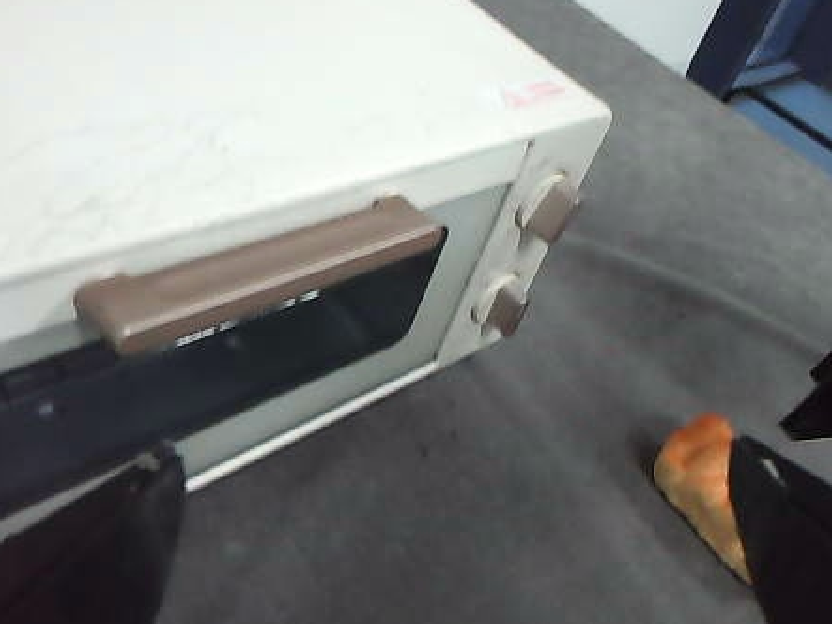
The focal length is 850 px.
Q1. By how much should the gripper move forward to bring its tips level with the handle at column 141, row 312? I need it in metres.
A1. 0.136 m

Q2. The golden-orange bread at column 693, row 459 is how far from the camera? I need it in metres.
A2. 0.516 m

Q3. Horizontal alignment with the handle at column 141, row 312 requires moving which way, left or right?
A3. Left

